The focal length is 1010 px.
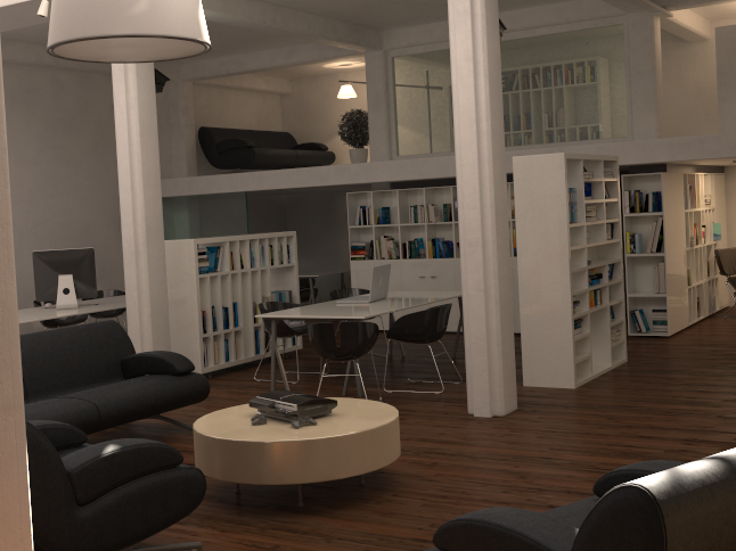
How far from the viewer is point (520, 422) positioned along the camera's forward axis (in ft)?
32.9

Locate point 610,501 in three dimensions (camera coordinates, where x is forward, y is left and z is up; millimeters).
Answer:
(3778, -894, -835)

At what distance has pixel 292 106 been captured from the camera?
77.9 ft

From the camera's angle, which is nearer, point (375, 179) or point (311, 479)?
point (311, 479)

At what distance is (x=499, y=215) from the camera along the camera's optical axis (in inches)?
406

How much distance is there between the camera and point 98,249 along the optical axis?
18.9 metres

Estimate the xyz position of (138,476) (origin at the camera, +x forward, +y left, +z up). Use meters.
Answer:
(6.24, 1.42, -1.24)

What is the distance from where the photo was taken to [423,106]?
17.8 metres

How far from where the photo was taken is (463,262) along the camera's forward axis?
34.1 feet

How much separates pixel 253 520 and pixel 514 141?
1100cm

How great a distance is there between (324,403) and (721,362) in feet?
22.9

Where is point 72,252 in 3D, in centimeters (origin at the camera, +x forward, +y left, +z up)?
(1486, 437, 35)

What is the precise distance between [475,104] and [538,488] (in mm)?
4132

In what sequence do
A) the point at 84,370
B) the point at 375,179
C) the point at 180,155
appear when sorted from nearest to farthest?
the point at 84,370 → the point at 375,179 → the point at 180,155

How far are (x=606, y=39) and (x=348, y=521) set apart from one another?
439 inches

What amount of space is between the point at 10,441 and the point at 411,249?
41.8 feet

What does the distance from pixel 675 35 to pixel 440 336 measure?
10.2 metres

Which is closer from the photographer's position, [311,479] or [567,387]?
[311,479]

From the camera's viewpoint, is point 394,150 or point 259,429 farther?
point 394,150

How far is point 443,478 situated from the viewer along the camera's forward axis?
8.12m

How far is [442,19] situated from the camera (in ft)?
56.0

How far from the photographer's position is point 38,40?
16866 mm

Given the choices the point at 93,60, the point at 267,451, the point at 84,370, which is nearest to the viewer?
the point at 267,451
